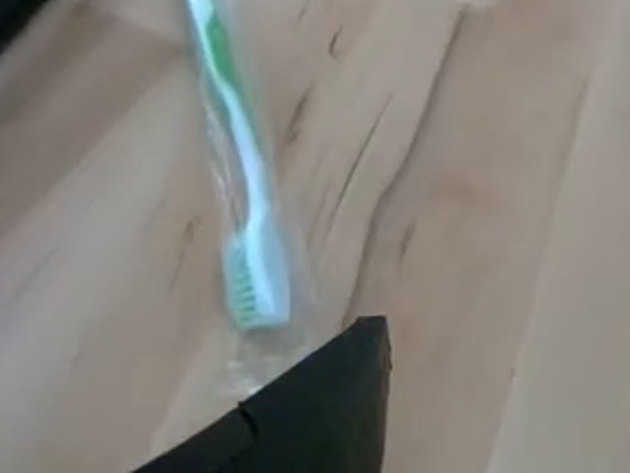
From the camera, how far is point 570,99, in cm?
25.6 cm

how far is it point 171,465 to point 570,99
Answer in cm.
22.9 cm

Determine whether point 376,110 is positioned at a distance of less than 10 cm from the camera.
no

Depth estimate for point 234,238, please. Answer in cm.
20.9 cm

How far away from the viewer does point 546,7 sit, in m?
0.275 m

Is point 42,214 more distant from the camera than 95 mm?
yes

